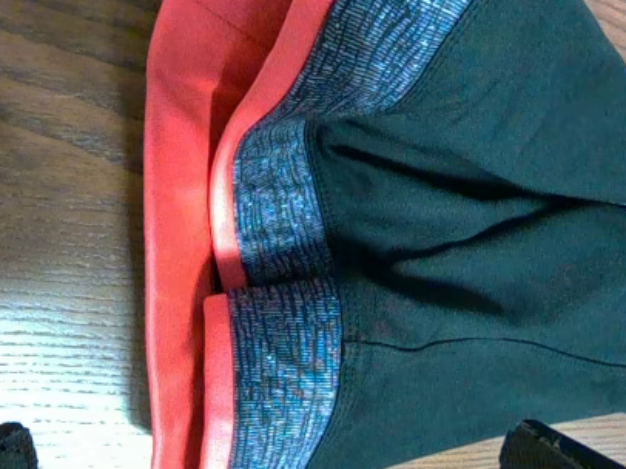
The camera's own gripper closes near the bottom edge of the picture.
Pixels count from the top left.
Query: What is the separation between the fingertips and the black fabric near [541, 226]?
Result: 7.4 inches
